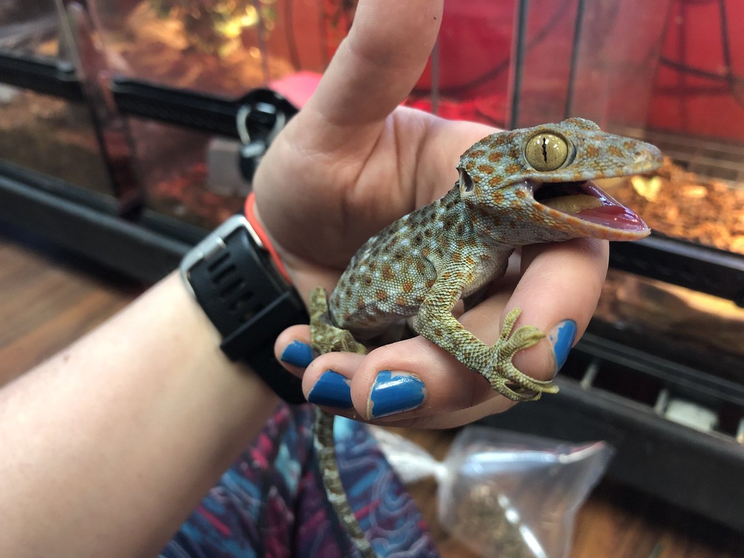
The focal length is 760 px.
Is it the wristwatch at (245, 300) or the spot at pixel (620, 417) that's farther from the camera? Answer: spot at pixel (620, 417)
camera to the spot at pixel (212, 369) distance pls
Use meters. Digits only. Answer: 0.229
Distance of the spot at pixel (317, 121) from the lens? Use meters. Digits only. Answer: 0.205
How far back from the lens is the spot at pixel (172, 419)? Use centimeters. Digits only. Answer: 22.3
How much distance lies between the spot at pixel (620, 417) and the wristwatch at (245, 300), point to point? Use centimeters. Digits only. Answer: 14.3
